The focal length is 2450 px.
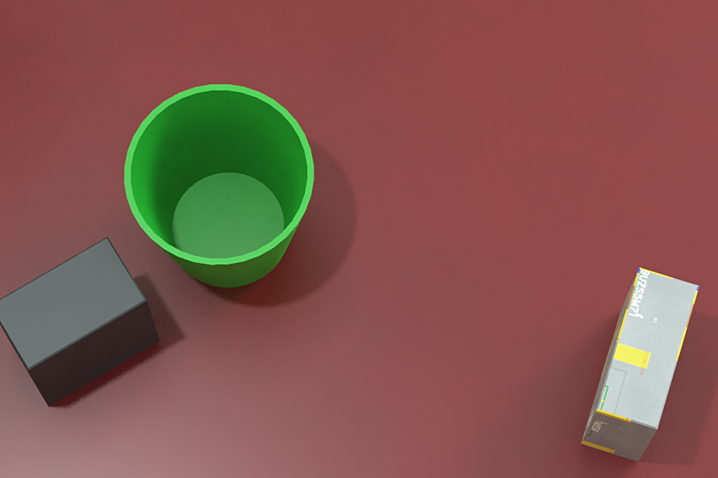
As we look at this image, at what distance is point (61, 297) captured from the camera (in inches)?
45.19

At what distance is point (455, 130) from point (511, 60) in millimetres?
48

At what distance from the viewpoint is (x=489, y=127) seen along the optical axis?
125.7cm

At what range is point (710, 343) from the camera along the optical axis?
122.6 centimetres

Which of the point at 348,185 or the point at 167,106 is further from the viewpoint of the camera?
the point at 348,185

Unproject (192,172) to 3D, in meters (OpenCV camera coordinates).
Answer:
(-0.084, -0.034, 1.233)

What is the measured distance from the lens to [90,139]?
4.118 ft

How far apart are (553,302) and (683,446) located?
3.80 inches

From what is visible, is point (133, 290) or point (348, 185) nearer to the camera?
point (133, 290)

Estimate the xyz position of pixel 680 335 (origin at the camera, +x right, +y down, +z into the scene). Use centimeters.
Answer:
(15.0, 4.5, 114.4)

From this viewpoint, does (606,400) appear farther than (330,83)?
No

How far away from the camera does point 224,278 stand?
1.198 m

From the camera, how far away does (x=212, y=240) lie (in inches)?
48.67

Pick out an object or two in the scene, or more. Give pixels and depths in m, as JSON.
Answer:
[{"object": "box", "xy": [640, 364], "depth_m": 1.140}]

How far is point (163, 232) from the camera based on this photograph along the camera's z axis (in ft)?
3.960

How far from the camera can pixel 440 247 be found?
1240 mm

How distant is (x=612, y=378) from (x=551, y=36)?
21.7cm

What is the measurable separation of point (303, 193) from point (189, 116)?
7.0cm
